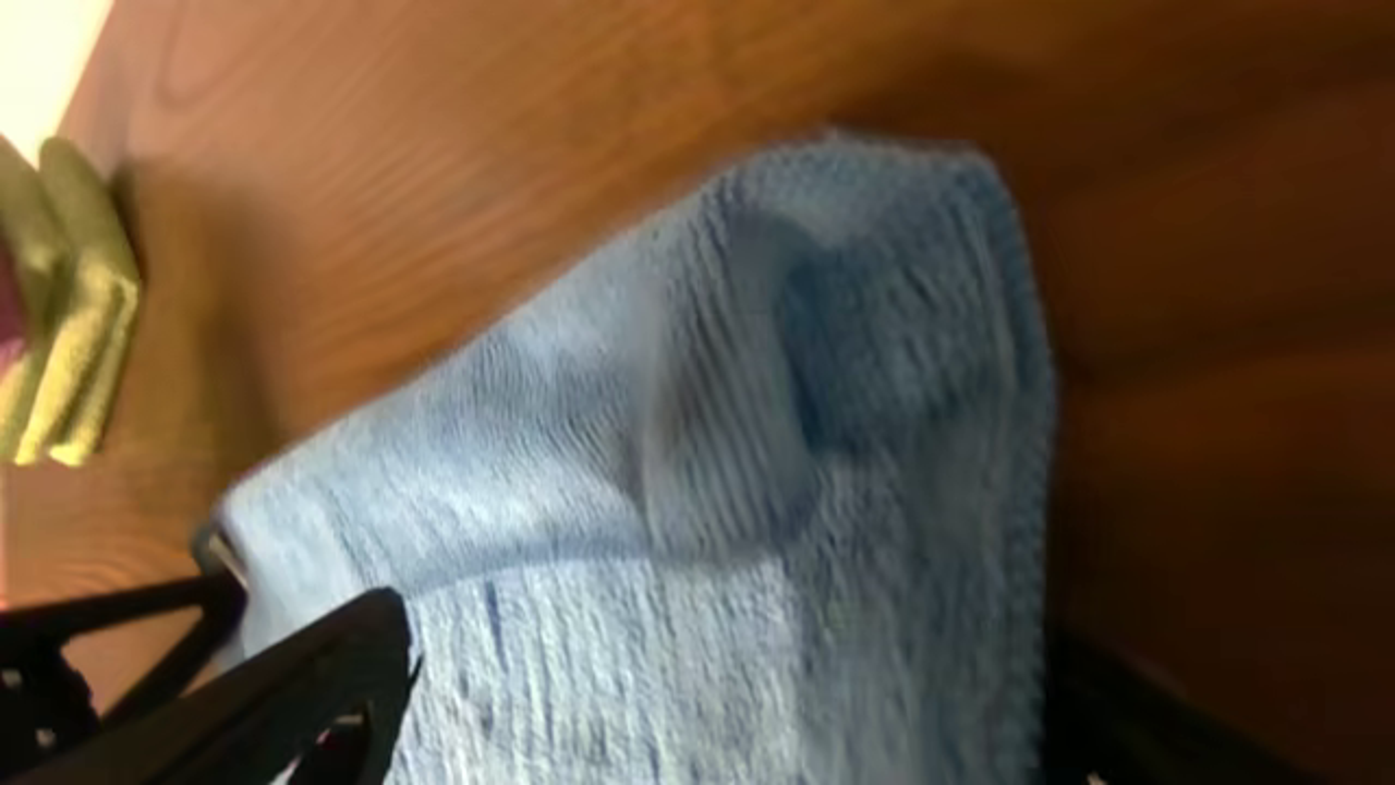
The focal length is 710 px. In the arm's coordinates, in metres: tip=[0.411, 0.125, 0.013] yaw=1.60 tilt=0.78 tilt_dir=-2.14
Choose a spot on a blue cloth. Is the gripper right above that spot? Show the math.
Blue cloth: pixel (689, 504)
Where the gripper would land: (745, 623)
Gap right in the image ≈ 0.003 m
Gap up in the image ≈ 0.020 m
Image right, in the arm's axes = (cos(yaw), sin(yaw)) = (cos(1.60), sin(1.60)) = (-0.029, 1.000)
Image up, in the arm's axes = (-sin(yaw), cos(yaw)) = (-1.000, -0.029)
Move = gap right * image right + gap up * image up = 0.003 * (-0.029, 1.000) + 0.020 * (-1.000, -0.029) = (-0.020, 0.002) m
Goal = tip + move = (0.411, 0.125) + (-0.020, 0.002) = (0.391, 0.127) m
Length of the move = sqrt((-0.020)^2 + 0.002^2) = 0.02010 m
Lined up (within 0.02 m)? 0.02010 >= 0.02, so no
